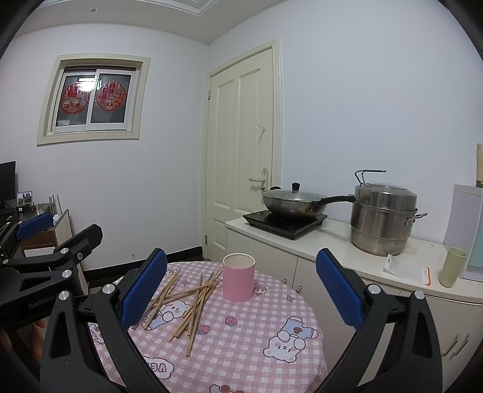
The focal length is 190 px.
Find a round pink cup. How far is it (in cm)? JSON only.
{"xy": [238, 292], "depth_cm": 42.1}
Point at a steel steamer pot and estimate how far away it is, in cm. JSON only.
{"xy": [385, 214], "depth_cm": 47.8}
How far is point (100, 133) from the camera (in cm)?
121.0
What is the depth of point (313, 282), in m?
0.549
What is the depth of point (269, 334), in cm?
31.4
